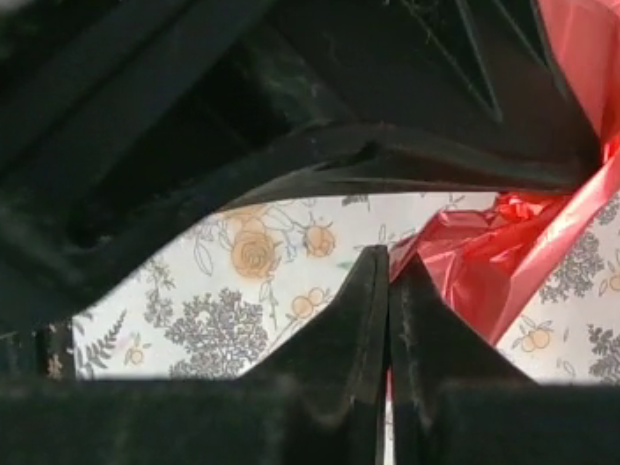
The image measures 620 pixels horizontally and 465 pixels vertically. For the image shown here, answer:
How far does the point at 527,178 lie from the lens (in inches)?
4.93

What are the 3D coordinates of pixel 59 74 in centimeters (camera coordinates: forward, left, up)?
(6.1, 2.1, 1.4)

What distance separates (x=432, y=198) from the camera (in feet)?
1.304

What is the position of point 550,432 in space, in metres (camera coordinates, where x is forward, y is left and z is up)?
(0.032, -0.011, -0.009)

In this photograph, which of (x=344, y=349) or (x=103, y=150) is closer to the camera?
(x=103, y=150)

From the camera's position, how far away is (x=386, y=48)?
0.348ft

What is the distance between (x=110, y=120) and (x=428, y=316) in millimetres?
58

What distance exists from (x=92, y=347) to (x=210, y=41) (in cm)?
39.0

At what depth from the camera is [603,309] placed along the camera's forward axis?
0.371 metres

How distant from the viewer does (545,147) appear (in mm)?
128

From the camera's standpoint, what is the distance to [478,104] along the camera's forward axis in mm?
117

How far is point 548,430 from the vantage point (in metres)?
0.032

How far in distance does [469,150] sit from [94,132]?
0.065 meters

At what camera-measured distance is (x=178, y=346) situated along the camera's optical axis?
1.383 ft

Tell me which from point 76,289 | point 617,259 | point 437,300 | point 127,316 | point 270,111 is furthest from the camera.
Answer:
point 127,316

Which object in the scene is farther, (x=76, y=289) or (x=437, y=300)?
(x=437, y=300)

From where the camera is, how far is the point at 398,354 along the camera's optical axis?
90 millimetres

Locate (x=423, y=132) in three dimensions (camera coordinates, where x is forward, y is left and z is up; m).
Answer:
(0.099, -0.017, 0.015)

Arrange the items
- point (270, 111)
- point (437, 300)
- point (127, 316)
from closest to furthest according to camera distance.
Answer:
point (270, 111), point (437, 300), point (127, 316)

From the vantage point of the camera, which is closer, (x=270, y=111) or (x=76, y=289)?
(x=76, y=289)

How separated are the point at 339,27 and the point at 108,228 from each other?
5.1 cm
